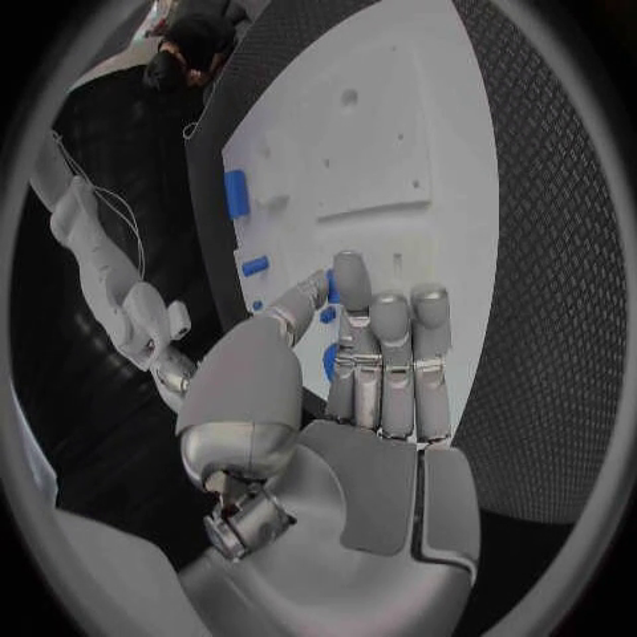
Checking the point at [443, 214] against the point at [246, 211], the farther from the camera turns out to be the point at [246, 211].
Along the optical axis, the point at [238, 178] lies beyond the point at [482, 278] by 13cm.
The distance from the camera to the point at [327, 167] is 15cm.
